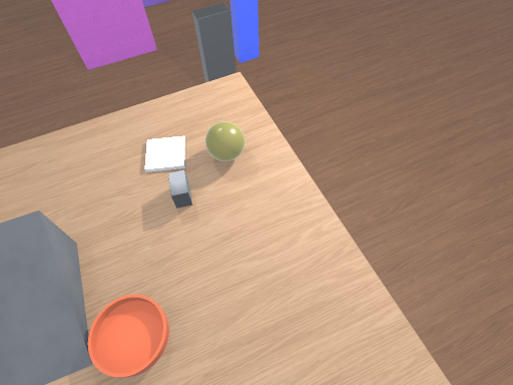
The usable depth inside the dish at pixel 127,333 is 0.014 m.
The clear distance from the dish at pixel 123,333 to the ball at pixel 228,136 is 0.239 m.
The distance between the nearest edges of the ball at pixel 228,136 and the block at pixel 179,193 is 0.053 m.
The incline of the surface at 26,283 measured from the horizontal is 29°.
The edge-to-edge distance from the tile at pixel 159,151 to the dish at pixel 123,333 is 0.217 m.
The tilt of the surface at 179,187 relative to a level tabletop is 1°.
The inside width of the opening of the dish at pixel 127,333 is 0.090 m.
